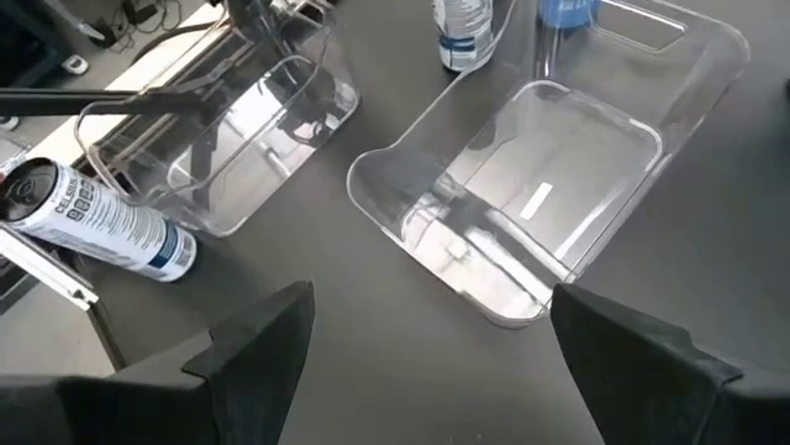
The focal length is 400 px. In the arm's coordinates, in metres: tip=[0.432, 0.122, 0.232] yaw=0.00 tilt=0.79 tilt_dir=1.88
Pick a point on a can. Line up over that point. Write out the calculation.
Can: at (62, 208)
Spot straight below the gripper: (497, 356)
Offset right in the picture ~ -0.291 m
Offset up in the picture ~ 0.095 m
Picture right, in the arm's axes = (cos(yaw), sin(yaw)) = (cos(0.00), sin(0.00)) = (1.000, 0.000)
Picture up, in the arm's axes = (-sin(yaw), cos(yaw)) = (0.000, 1.000)
Move = offset right * picture right + offset up * picture up = -0.291 * (1.000, 0.000) + 0.095 * (0.000, 1.000) = (-0.291, 0.095) m
Goal = tip + move = (0.432, 0.122) + (-0.291, 0.095) = (0.141, 0.217) m
Distance to move = sqrt((-0.291)**2 + 0.095**2) = 0.306 m
Already lined up (within 0.02 m)? 0.306 >= 0.02, so no
